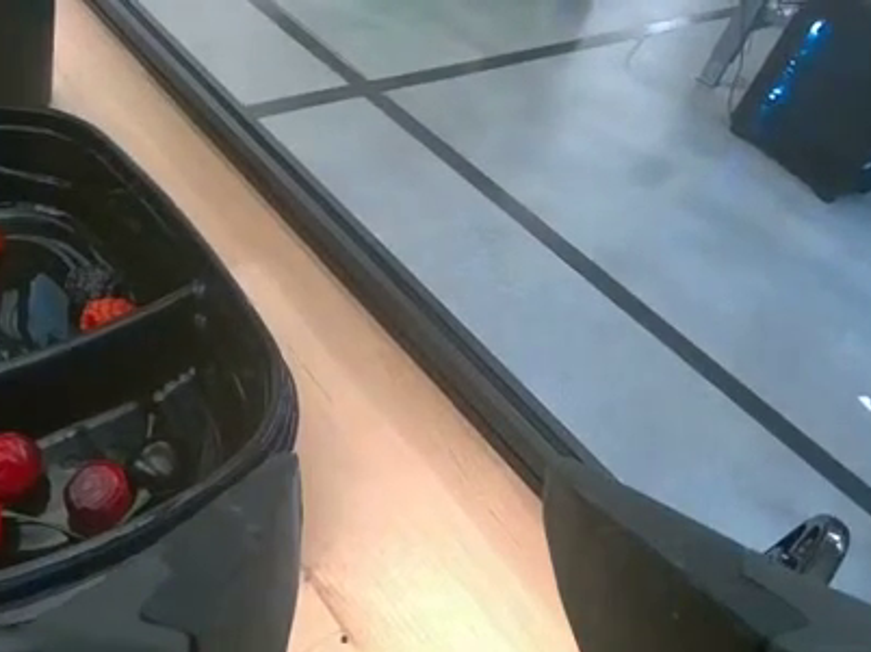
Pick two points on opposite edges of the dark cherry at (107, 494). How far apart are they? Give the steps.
Physical span ≈ 2.2 cm
Endpoints: (68, 507), (132, 486)
Span in the image = √((132 - 68)² + (507 - 486)²) = 67 px
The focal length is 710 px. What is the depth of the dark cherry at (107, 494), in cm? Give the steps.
Distance = focal length · physical span / span in the image = 710 · 2.2 / 67 = 23.3 cm
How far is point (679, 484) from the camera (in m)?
1.432
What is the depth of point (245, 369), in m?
0.263
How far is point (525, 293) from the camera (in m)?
1.740
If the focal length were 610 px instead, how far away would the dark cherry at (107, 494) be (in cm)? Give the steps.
Distance = focal length · physical span / span in the image = 610 · 2.2 / 67 = 20.0 cm
